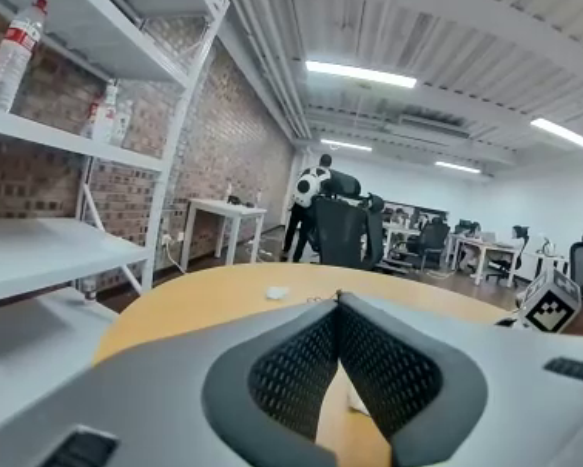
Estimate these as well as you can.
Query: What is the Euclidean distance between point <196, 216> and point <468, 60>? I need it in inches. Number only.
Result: 132.5
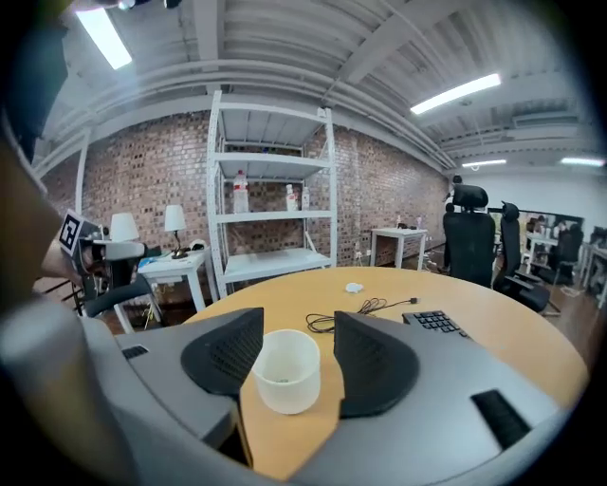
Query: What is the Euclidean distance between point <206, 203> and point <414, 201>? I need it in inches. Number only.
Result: 137.4
